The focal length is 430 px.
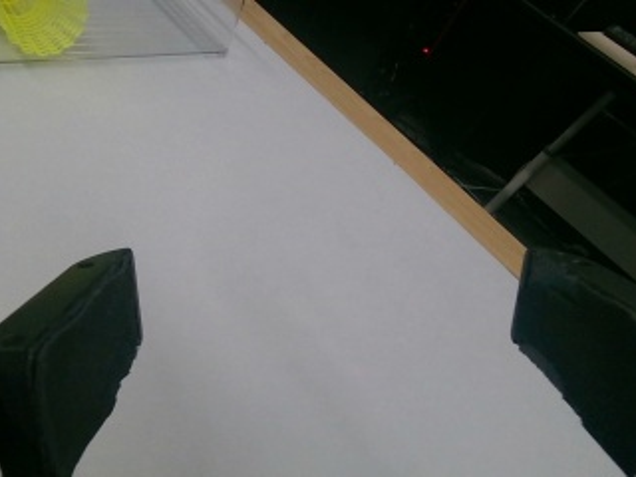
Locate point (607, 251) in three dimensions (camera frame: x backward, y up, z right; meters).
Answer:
(-1.533, -0.044, 0.983)

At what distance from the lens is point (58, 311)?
6.5cm

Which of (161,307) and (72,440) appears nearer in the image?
(72,440)

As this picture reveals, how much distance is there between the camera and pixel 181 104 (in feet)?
1.108

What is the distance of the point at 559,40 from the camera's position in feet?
3.148

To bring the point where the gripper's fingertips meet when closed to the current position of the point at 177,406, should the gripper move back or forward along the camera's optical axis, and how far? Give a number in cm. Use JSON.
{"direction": "forward", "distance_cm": 8.1}

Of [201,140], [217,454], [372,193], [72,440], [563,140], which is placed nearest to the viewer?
[72,440]

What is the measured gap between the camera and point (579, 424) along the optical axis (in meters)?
0.307

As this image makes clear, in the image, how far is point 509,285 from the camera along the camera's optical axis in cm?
37.8

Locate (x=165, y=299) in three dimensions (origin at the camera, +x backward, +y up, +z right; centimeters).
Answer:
(-22.5, -3.2, -8.1)

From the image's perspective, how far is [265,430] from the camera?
0.675ft

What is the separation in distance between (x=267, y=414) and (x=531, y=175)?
164.4 centimetres

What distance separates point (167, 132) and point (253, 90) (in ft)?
0.383

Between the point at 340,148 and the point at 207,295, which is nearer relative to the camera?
the point at 207,295

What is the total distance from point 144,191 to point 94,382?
214 millimetres

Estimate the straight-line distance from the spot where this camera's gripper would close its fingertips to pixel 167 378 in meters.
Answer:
0.128

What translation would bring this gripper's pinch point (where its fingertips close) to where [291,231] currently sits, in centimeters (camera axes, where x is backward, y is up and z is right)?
(-18.9, 1.1, -2.0)

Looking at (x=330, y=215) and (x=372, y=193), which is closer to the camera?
(x=330, y=215)

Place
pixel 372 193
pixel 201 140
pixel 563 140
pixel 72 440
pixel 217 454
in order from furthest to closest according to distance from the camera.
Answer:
pixel 563 140 → pixel 372 193 → pixel 201 140 → pixel 217 454 → pixel 72 440

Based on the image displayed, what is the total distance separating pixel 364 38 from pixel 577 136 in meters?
0.780

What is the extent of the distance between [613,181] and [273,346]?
162.9 cm

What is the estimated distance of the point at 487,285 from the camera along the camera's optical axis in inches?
14.33

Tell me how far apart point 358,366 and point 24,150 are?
0.235 meters

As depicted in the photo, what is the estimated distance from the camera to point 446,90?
1.885 m

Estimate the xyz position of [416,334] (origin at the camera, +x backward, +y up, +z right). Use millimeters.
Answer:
(-293, -64, 65)

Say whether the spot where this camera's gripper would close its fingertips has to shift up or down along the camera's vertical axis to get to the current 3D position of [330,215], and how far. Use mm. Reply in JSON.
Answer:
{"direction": "up", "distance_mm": 24}

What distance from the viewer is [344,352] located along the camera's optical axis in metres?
0.256
